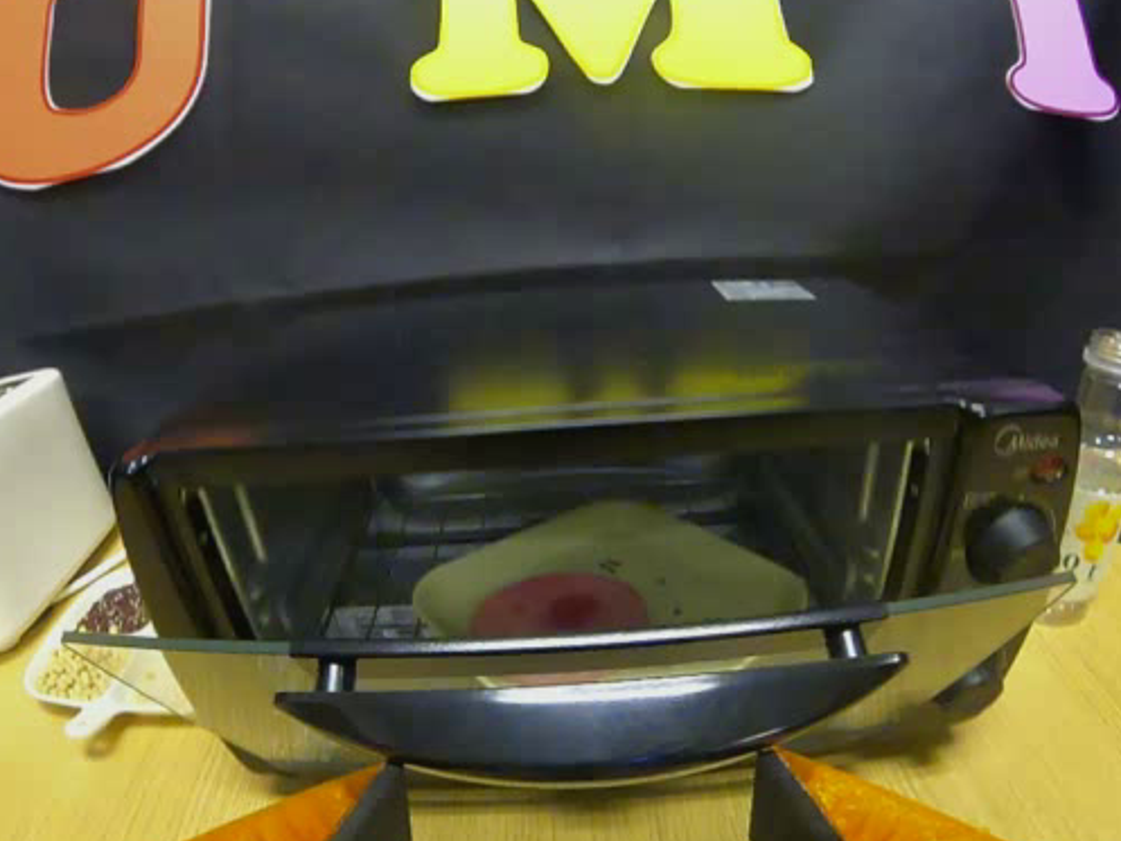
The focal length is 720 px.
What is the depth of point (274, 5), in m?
0.423
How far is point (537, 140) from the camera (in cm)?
49.0
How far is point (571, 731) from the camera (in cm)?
13.6
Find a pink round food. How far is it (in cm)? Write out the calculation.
Position in the image: (558, 605)
Edges: (477, 608), (642, 599)
Apparent size = √((642 − 477)² + (608 − 599)²) = 165 px
Real size ≈ 7.1 cm
Distance = focal length × real size ÷ apparent size = 720 × 7.1 ÷ 165 = 31.0 cm
